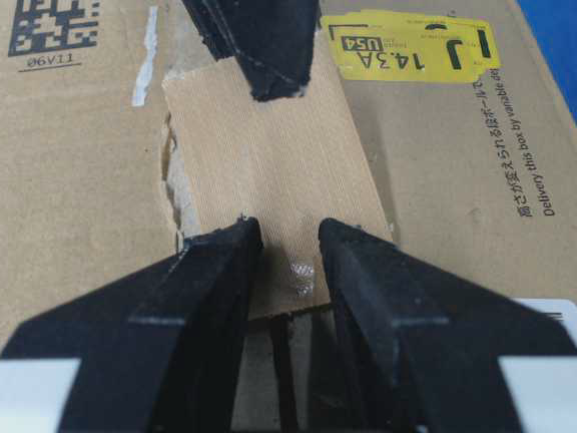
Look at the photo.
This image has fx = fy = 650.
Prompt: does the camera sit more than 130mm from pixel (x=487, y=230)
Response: yes

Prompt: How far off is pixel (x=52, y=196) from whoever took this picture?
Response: 190mm

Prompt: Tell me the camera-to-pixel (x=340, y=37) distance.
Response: 221mm

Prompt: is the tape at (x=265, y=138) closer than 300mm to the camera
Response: yes

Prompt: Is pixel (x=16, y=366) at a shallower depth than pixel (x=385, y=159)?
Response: yes

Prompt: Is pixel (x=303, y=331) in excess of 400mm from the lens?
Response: no

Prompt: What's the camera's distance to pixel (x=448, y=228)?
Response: 180mm

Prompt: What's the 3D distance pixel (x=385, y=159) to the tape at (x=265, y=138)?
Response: 38mm

